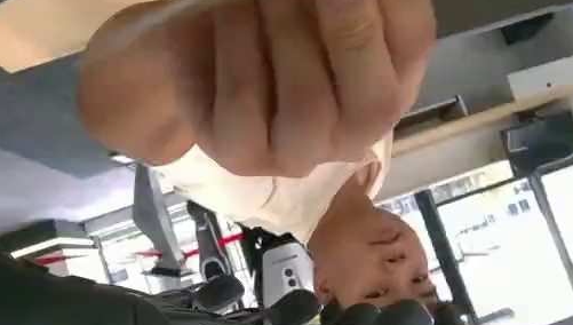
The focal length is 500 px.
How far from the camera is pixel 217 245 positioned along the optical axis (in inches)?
83.19

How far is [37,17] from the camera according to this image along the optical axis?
61.1cm

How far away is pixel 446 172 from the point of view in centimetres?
291.8

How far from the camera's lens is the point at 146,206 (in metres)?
3.59

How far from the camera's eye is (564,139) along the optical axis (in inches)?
107.65

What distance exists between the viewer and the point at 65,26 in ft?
2.07

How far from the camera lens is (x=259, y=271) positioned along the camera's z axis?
2.00 m

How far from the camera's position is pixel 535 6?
1.221 ft
